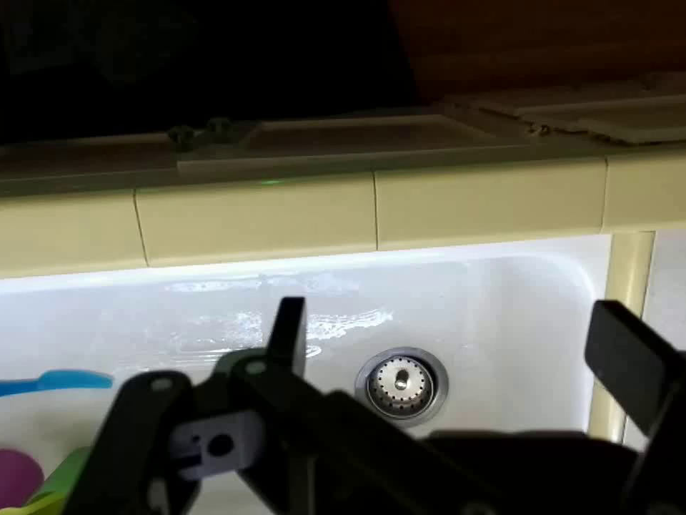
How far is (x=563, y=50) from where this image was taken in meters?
0.564

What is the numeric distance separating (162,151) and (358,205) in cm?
20.4

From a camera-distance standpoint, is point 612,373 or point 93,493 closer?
point 93,493

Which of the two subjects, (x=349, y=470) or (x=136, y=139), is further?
(x=136, y=139)

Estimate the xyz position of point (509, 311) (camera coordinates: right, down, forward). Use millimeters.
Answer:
(179, 58, 564)

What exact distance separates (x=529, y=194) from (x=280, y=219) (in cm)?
16.0

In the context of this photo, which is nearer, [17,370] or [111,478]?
[111,478]

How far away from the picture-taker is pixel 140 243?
0.345m

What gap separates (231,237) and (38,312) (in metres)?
0.336

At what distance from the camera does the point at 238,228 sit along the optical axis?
1.120 feet

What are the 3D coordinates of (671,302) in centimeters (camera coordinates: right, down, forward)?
(35.8, 4.9, 56.9)

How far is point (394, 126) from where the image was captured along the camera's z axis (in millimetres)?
475

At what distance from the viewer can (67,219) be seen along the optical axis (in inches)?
13.29

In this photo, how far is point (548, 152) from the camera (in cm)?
33.8

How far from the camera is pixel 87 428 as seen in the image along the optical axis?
0.610 m

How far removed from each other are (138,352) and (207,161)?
29.5cm

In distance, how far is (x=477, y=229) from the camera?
0.341 metres

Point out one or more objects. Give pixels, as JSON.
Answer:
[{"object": "cup", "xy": [67, 471]}]
